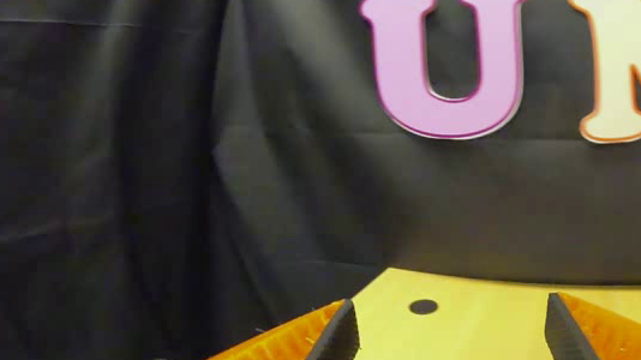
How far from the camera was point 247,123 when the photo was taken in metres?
0.875

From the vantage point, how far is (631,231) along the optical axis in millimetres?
472

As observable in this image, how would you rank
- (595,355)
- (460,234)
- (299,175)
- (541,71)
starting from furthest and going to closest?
(299,175), (460,234), (541,71), (595,355)

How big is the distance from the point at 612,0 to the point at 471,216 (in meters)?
0.494

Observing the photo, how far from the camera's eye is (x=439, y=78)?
615 mm

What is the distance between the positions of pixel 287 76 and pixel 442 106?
35.4 cm

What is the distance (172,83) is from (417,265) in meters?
0.672

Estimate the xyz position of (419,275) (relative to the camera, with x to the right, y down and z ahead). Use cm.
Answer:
(18.7, 22.1, 73.4)

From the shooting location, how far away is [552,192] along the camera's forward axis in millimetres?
543

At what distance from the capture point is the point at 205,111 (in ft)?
2.881

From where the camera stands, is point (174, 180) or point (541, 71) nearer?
point (541, 71)

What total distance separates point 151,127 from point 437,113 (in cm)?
58.3

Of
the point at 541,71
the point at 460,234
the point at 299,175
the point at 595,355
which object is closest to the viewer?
the point at 595,355

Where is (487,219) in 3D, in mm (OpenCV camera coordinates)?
(287, 83, 623)

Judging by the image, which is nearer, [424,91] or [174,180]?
[424,91]

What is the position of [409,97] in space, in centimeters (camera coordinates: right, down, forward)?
(15.4, -16.4, 64.7)

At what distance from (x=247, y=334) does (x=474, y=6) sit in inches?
39.98

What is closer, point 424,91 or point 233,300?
point 424,91

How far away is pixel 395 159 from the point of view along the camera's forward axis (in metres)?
0.693

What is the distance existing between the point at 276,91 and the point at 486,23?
0.473 meters

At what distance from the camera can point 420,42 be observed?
0.611m

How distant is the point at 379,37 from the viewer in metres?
0.651

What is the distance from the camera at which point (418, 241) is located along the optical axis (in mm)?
718
